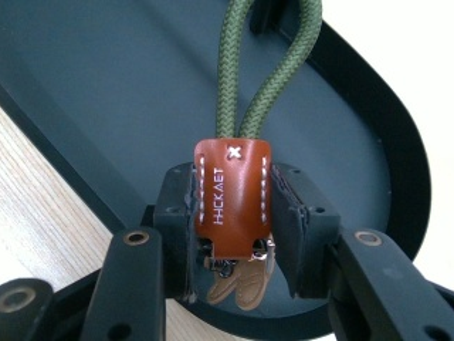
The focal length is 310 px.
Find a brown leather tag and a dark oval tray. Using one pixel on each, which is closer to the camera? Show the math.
Brown leather tag: at (233, 159), depth ≈ 8.4 cm
Dark oval tray: at (95, 68), depth ≈ 18.7 cm
Depths: 8.4 < 18.7
Closer: brown leather tag
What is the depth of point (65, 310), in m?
0.06
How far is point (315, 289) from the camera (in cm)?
7.6
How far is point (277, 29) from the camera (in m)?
0.19
